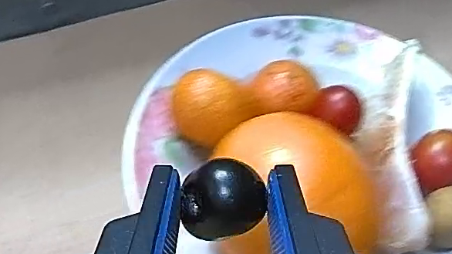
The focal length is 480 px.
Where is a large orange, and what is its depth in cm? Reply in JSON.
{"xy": [338, 187], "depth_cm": 15.2}
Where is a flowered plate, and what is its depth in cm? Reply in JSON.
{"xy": [342, 51], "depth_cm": 25.9}
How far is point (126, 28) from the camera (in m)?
0.288
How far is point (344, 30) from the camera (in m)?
0.261
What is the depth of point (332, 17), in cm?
32.3
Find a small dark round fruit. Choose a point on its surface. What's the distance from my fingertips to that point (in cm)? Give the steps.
Where the fingertips would meet: pixel (224, 181), depth ≈ 13.1 cm
Small dark round fruit: pixel (222, 194), depth ≈ 11.4 cm
Forward = object depth - fingertip depth = 11.4 - 13.1 = -1.7 cm
Right of the fingertips ≈ 0.0 cm
Down from the fingertips ≈ -0.1 cm
Straight-line distance = sqrt(forward^2 + right^2 + down^2) = sqrt((-1.7)^2 + 0.0^2 + (-0.1)^2) = 1.7 cm
